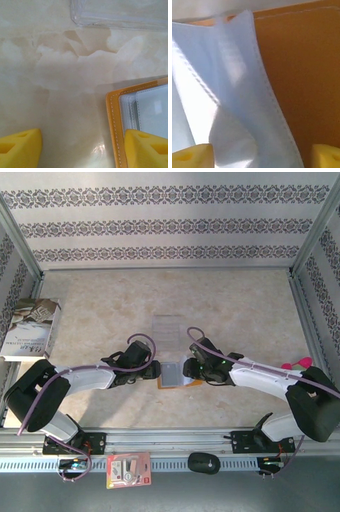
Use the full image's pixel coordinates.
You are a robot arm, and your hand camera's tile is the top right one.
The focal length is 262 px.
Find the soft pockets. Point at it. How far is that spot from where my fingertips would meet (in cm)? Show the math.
Where the fingertips would meet: at (262, 157), depth: about 9.3 cm
Soft pockets: at (228, 89), depth: about 11.4 cm
Forward = object depth - fingertip depth = 11.4 - 9.3 = 2.1 cm
Right of the fingertips: about -1.5 cm
Down from the fingertips: about -2.2 cm
Straight-line distance = sqrt(forward^2 + right^2 + down^2) = sqrt(2.1^2 + (-1.5)^2 + (-2.2)^2) = 3.4 cm
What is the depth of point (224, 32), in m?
0.122
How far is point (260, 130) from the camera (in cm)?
11.0
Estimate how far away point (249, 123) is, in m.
0.110
